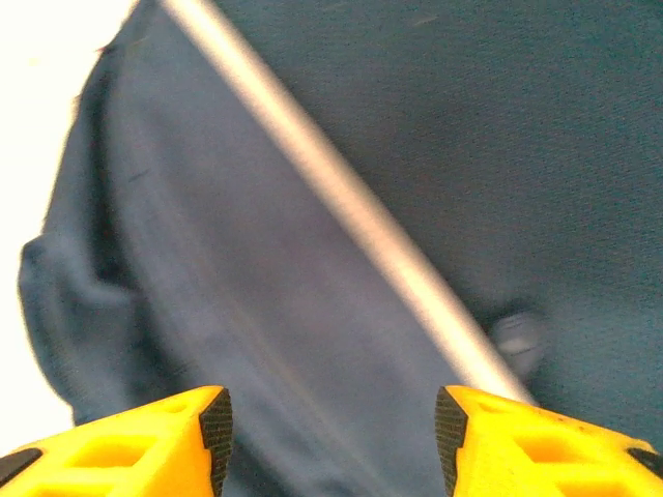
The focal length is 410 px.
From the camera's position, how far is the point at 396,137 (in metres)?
0.13

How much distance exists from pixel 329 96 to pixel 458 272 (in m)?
0.07

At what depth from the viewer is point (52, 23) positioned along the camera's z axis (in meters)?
0.22

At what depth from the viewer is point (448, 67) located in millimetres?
119

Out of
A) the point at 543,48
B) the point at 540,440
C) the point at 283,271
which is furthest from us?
the point at 283,271

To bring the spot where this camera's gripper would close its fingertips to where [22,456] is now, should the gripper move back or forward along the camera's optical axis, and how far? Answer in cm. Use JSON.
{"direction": "back", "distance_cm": 3.1}

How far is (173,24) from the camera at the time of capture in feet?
0.48

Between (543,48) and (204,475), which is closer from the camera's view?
(204,475)

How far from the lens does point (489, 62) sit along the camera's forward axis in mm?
115

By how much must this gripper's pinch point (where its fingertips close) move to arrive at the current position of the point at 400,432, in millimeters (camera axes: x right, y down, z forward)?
(22, 23, 38)

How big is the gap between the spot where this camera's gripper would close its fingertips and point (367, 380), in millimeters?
42

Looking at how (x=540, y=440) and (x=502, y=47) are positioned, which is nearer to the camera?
(x=540, y=440)

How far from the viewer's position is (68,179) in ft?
0.54

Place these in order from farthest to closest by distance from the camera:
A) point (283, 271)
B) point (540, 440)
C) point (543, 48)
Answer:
1. point (283, 271)
2. point (543, 48)
3. point (540, 440)

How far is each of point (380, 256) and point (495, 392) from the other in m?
0.05

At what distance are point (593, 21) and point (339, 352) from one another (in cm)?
11.9

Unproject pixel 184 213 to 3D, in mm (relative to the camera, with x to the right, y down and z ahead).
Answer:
(-54, -14, 150)

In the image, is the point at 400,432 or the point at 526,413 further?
the point at 400,432

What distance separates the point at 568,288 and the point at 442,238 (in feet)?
0.12

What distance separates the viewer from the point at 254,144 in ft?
0.46

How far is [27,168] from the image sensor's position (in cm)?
24.0

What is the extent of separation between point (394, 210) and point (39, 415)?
25.4 cm

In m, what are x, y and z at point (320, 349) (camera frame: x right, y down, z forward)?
(-0.004, 0.033, 0.138)

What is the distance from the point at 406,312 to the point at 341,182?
46 millimetres

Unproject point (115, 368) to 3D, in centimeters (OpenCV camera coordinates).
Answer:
(-8.8, 4.7, 16.4)

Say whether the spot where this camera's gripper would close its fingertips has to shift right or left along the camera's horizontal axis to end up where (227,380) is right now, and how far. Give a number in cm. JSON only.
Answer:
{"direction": "left", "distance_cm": 4.0}

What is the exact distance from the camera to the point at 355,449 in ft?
0.45
